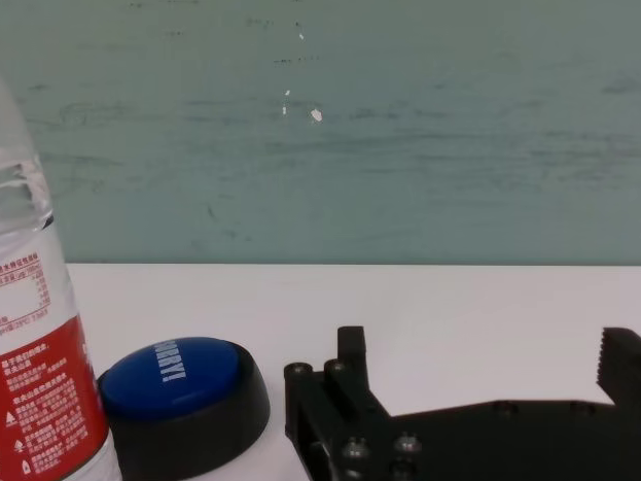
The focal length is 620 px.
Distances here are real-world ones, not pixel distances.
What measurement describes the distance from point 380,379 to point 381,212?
184 millimetres

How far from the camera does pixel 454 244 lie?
489 mm

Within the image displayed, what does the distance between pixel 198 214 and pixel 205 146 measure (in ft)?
0.201

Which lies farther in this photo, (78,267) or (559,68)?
(78,267)

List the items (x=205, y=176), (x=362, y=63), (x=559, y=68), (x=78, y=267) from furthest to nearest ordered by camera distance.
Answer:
(x=78, y=267) → (x=205, y=176) → (x=362, y=63) → (x=559, y=68)

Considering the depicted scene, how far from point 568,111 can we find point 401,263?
0.550ft

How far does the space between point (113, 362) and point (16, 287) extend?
201 mm

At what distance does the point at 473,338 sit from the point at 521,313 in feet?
0.150

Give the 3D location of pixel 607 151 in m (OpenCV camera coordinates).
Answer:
(0.201, -0.062, 0.437)

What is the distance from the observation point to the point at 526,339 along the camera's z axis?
0.367m

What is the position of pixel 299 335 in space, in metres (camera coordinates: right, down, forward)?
(-0.013, 0.062, 0.404)

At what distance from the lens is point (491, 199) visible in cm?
46.9

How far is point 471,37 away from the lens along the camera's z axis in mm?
434

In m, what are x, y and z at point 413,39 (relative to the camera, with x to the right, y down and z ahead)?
(0.066, -0.142, 0.445)

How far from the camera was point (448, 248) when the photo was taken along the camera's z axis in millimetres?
492

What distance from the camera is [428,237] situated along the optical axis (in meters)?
0.493

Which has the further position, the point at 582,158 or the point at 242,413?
the point at 582,158

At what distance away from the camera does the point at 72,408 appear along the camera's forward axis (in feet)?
0.739

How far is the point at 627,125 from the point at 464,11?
0.446 feet

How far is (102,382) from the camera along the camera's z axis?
0.297m

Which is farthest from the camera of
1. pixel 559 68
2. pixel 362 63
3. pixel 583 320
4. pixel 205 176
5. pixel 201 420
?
pixel 205 176

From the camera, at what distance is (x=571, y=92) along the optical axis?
42.9 cm
